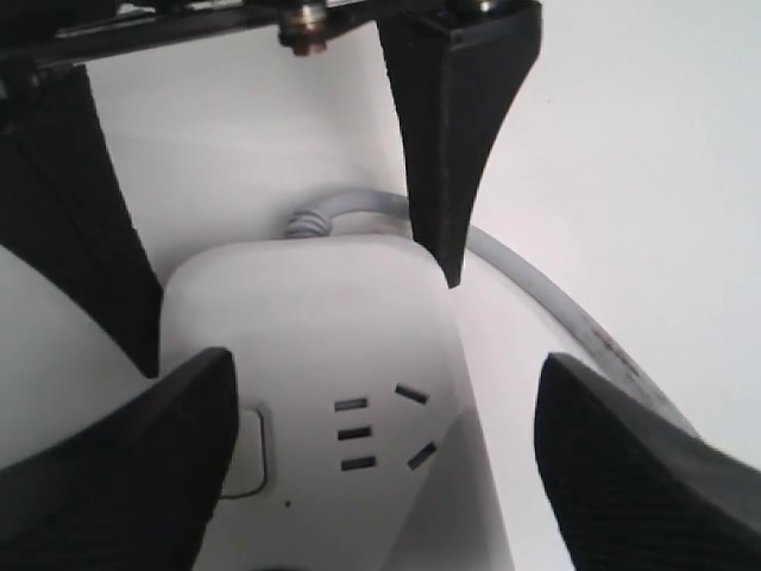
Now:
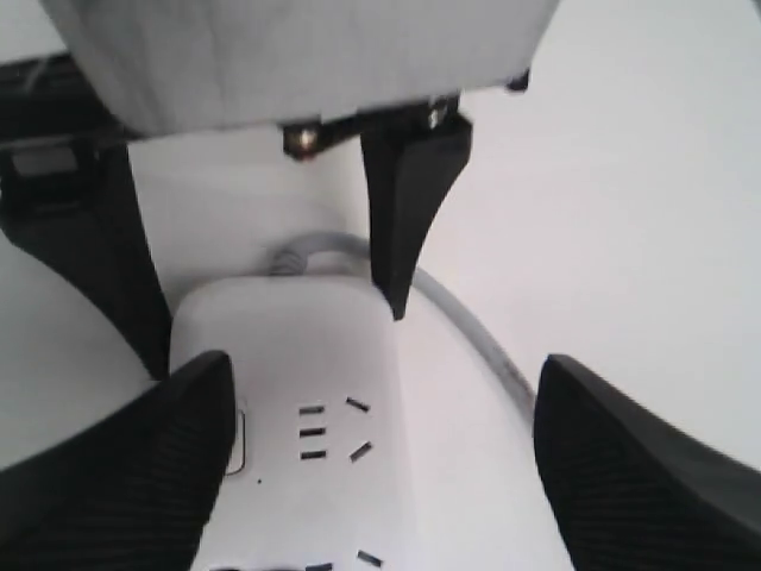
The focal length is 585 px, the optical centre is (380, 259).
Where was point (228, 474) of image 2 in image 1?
[245, 497]
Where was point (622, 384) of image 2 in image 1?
[744, 352]
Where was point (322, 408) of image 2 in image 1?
[365, 402]
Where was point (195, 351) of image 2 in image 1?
[192, 342]
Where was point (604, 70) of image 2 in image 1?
out of view
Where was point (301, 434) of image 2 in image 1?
[340, 437]
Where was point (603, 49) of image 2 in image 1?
out of view
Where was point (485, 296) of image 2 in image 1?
[558, 254]
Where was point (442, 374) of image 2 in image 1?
[514, 352]
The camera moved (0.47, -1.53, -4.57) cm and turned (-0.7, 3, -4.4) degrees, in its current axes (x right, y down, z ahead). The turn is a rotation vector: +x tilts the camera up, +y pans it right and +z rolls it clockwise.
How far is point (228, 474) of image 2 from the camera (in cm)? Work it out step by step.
Match in image 1: (245, 497)
Lens distortion: small
Corrected for the turn = (245, 497) rotated by (0.7, -3, 4.4) degrees = (195, 480)
Disparity in x = 195 - 228 = -33 px
Pixels from centre = 195 - 380 = -185 px
Depth = (focal length * move right - pixels from centre * move ahead) / disparity = (585 * 0.47 - (-185) * (-4.57)) / (-33) = (274.95 - 845.45) / (-33) = -570.5 / (-33) = 17.3 cm
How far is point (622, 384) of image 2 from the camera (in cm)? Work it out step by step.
Match in image 1: (744, 352)
Lens distortion: small
Corrected for the turn = (744, 352) rotated by (0.7, -3, 4.4) degrees = (695, 368)
Disparity in x = 695 - 622 = 73 px
Pixels from centre = 695 - 380 = 315 px
Depth = (focal length * move right - pixels from centre * move ahead) / disparity = (585 * 0.47 - 315 * (-4.57)) / 73 = (274.95 - (-1439.55)) / 73 = 1714.5 / 73 = 23.5 cm
